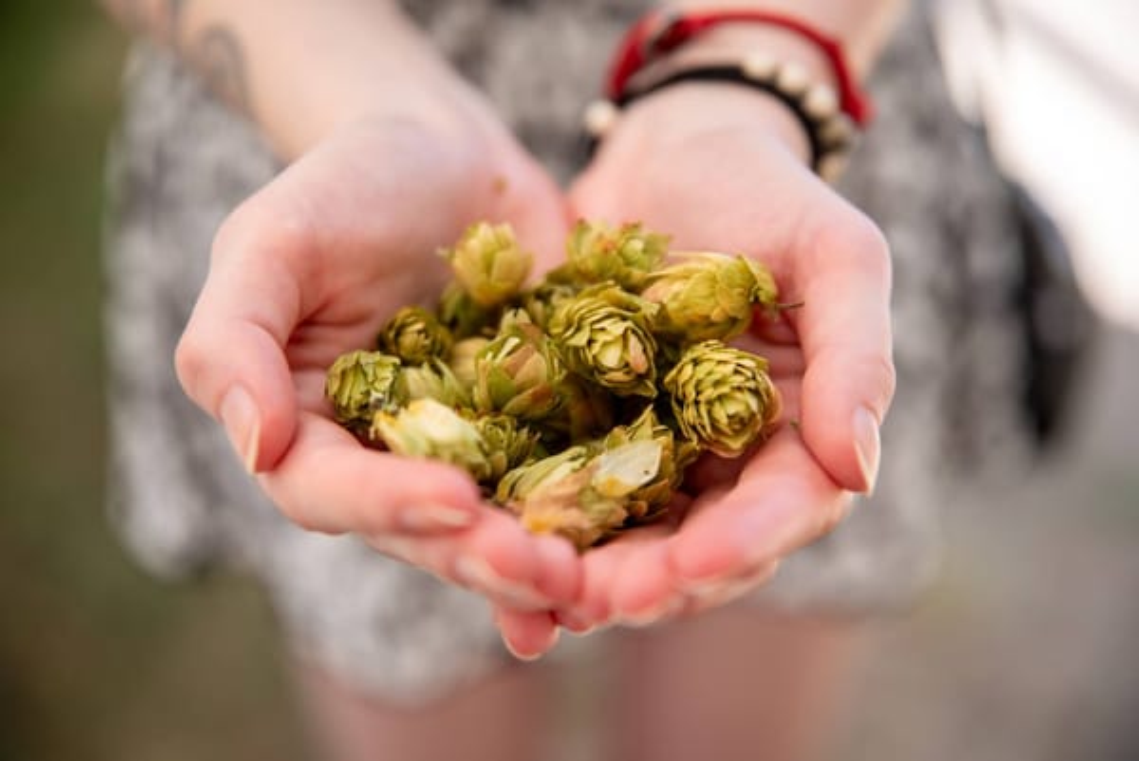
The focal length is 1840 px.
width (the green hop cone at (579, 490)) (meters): 0.02
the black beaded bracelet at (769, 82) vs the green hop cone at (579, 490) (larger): black beaded bracelet
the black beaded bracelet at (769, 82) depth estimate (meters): 0.52
